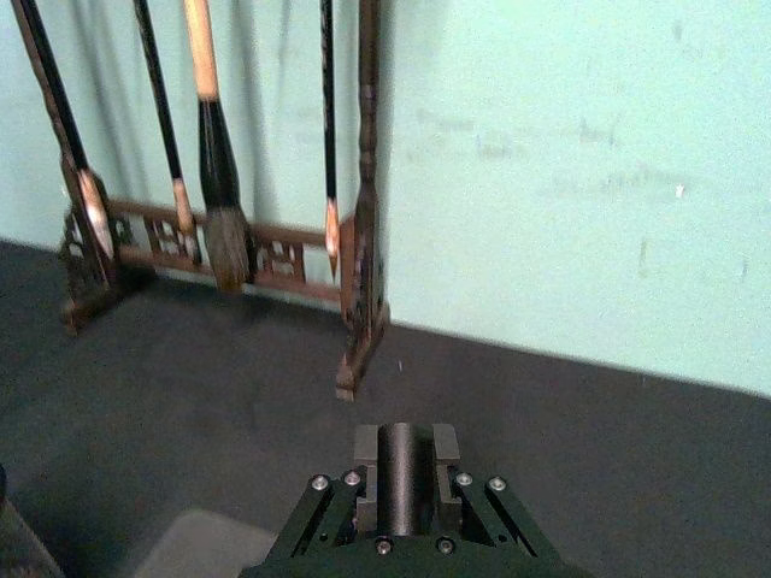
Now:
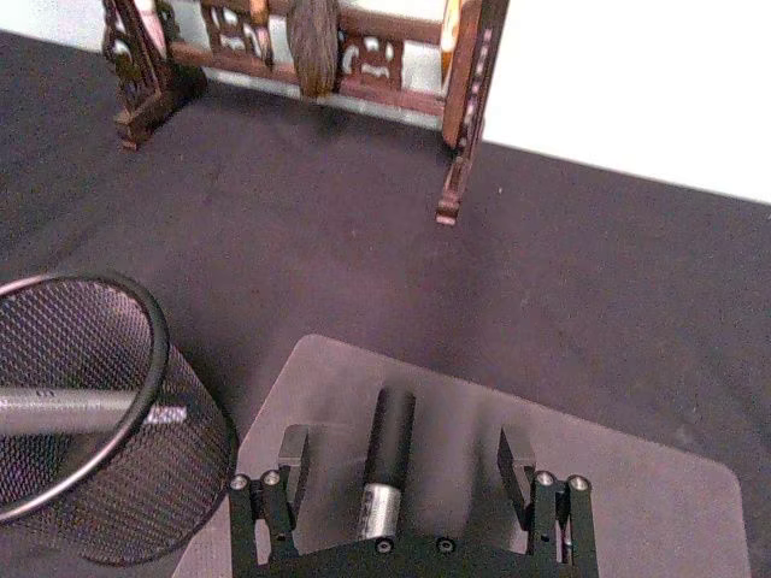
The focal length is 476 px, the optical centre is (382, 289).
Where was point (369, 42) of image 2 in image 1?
[275, 247]
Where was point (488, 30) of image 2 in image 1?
[362, 238]
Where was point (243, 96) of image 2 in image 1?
[184, 289]
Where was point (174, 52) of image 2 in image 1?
[120, 254]
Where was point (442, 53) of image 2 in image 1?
[329, 255]
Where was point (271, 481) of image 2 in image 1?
out of view
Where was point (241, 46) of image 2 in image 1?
[176, 249]
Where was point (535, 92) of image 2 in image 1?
[424, 281]
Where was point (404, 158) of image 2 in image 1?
[316, 338]
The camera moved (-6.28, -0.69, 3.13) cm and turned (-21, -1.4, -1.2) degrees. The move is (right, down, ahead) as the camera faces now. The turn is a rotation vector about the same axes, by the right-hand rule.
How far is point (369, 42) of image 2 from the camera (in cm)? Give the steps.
Same point in image 1: (275, 247)
Lens distortion: small
With the camera's turn undone = (275, 247) rotated by (21, 1.4, 1.2) degrees = (279, 55)
Shift in x = 279 − 369 = -90 px
Pixels from centre = 279 − 382 = -103 px
Depth = (focal length × move right − pixels from centre × move ahead) ÷ shift = (476 × (-6.28) − (-103) × 3.13) ÷ (-90) = (-2989.28 − (-322.39)) ÷ (-90) = -2666.89 ÷ (-90) = 29.6 cm
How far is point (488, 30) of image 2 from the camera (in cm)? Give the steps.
Same point in image 1: (362, 238)
Lens distortion: small
With the camera's turn undone = (362, 238) rotated by (21, 1.4, 1.2) degrees = (375, 45)
Shift in x = 375 − 488 = -113 px
Pixels from centre = 375 − 382 = -7 px
Depth = (focal length × move right − pixels from centre × move ahead) ÷ shift = (476 × (-6.28) − (-7) × 3.13) ÷ (-113) = (-2989.28 − (-21.91)) ÷ (-113) = -2967.37 ÷ (-113) = 26.3 cm
